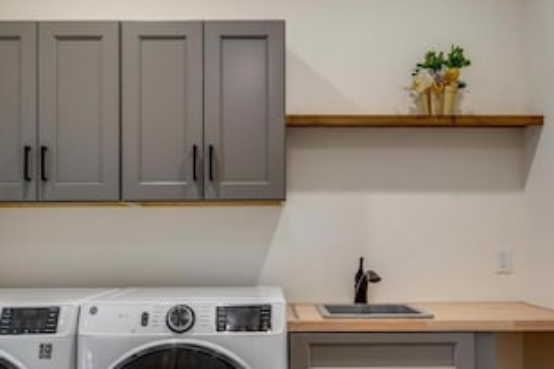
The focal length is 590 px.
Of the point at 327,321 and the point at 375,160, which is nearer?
the point at 327,321

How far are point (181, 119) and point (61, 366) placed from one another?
108cm

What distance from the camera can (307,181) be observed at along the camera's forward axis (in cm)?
281

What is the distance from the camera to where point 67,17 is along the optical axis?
289 centimetres

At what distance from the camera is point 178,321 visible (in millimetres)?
1933

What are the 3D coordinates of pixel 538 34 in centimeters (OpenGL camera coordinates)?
(117, 66, -275)

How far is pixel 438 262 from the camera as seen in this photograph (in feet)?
9.16

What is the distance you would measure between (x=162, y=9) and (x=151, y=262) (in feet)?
3.91

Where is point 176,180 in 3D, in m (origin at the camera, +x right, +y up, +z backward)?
(-0.41, 0.01, -2.45)

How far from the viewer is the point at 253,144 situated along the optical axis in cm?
245

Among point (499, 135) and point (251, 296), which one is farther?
point (499, 135)

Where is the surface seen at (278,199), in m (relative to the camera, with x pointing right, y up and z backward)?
(0.01, -0.07, -2.44)

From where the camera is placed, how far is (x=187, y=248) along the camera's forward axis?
276 centimetres

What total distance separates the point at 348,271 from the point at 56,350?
1.40m

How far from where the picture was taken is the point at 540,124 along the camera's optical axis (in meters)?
2.66

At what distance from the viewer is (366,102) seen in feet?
9.41

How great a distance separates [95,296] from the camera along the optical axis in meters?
2.18

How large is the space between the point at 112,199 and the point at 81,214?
419 millimetres

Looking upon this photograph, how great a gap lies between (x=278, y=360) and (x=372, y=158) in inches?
48.7

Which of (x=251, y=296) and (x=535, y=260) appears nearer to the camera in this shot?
(x=251, y=296)

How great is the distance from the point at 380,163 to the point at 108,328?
4.94ft
